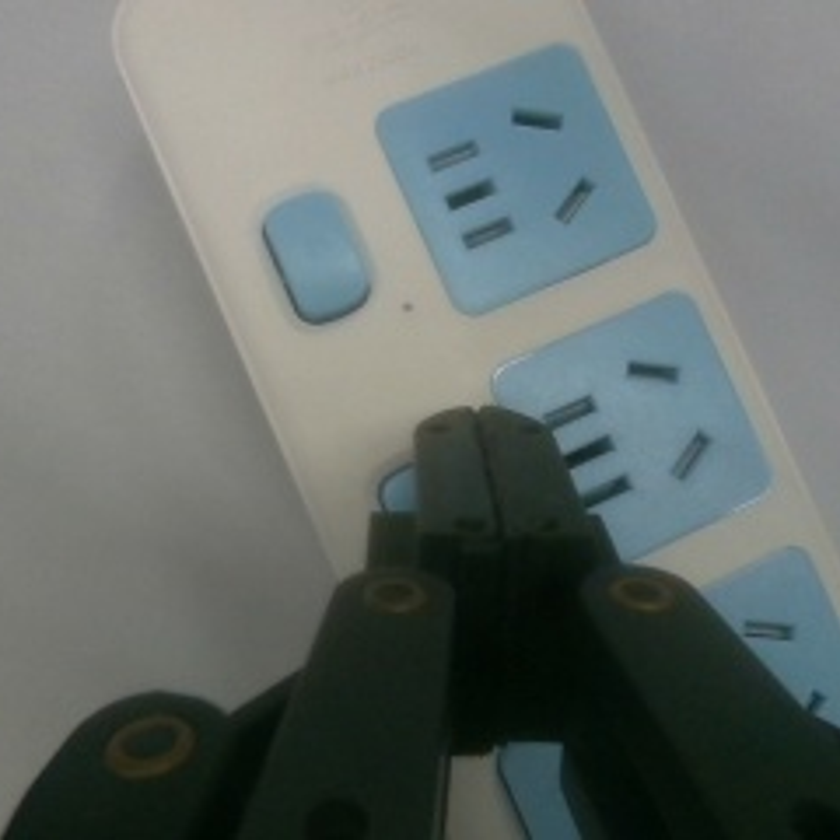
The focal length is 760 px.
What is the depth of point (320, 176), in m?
0.112
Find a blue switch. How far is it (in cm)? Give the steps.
Pixel: (309, 225)
Endpoints: (293, 197), (343, 312)
Apparent size = √((343 − 293)² + (312 − 197)²) = 125 px
Actual size ≈ 1.8 cm
Depth = focal length × actual size / apparent size = 760 × 1.8 / 125 = 10.9 cm
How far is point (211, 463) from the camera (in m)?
0.136
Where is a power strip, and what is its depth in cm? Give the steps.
Pixel: (442, 239)
Endpoints: (286, 453), (701, 269)
Apparent size = √((701 − 286)² + (453 − 269)²) = 454 px
Actual size ≈ 6.8 cm
Depth = focal length × actual size / apparent size = 760 × 6.8 / 454 = 11.4 cm
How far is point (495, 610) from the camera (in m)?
0.077
